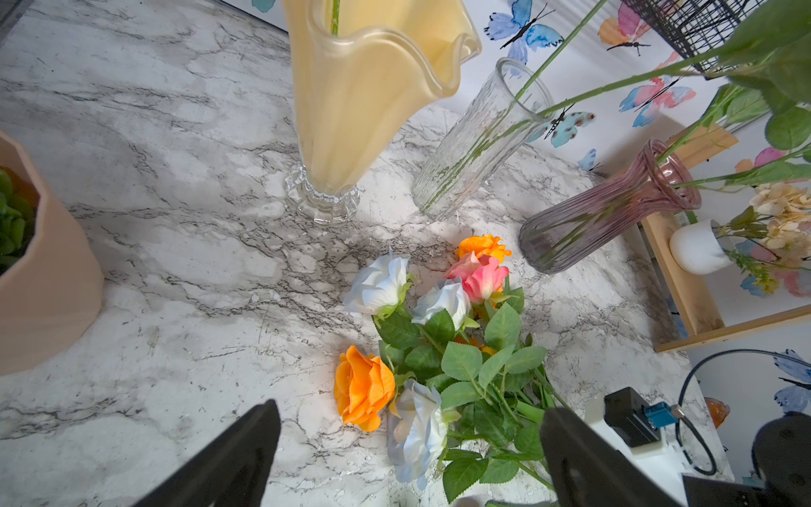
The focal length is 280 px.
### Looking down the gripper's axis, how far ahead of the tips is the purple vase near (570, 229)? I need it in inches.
In the pointing direction, the distance still to close between the jaws and the purple vase near (570, 229) is 12.8 inches.

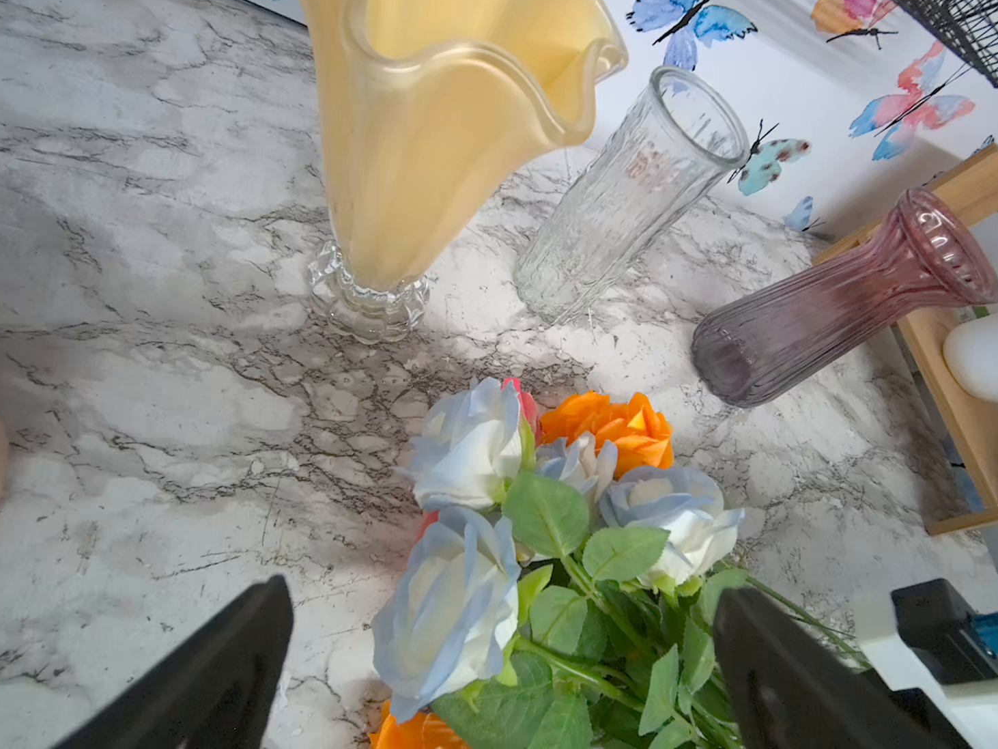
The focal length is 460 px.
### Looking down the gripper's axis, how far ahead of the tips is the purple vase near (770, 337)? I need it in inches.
In the pointing direction, the distance still to close between the jaws and the purple vase near (770, 337) is 12.1 inches.

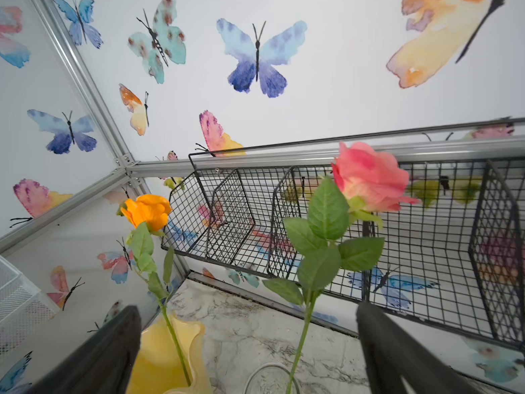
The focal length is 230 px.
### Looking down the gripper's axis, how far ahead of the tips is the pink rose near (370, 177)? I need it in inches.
In the pointing direction, the distance still to close between the jaws and the pink rose near (370, 177) is 4.3 inches.

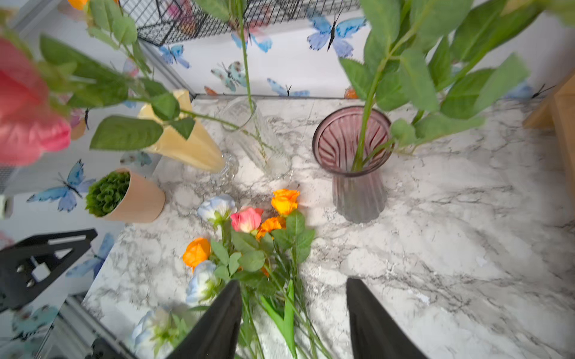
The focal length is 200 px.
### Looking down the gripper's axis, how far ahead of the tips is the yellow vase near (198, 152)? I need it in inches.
In the pointing direction, the distance still to close between the jaws and the yellow vase near (198, 152) is 13.9 inches.

